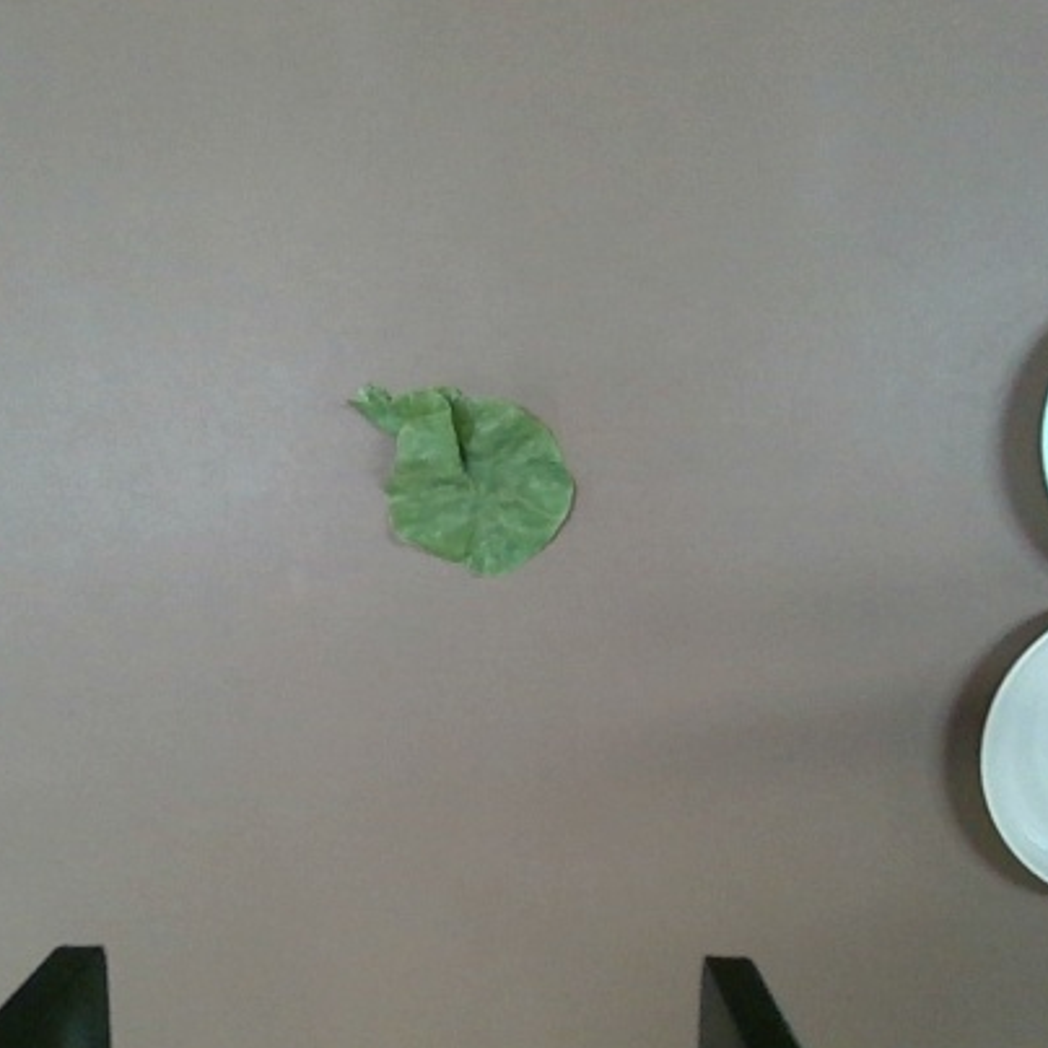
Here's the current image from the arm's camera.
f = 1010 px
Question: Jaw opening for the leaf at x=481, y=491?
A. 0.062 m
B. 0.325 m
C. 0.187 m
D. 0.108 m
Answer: D. 0.108 m

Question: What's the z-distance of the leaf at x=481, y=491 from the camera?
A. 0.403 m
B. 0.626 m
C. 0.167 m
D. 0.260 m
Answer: B. 0.626 m

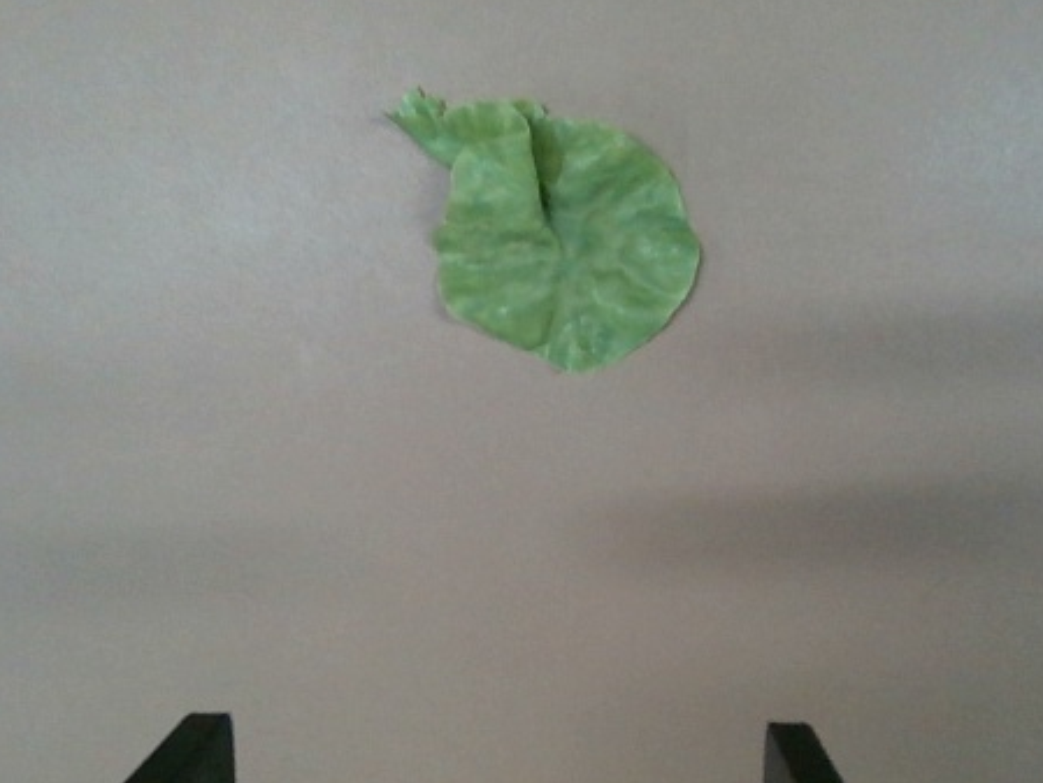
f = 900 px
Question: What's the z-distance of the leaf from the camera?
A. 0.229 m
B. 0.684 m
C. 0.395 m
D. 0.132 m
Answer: C. 0.395 m

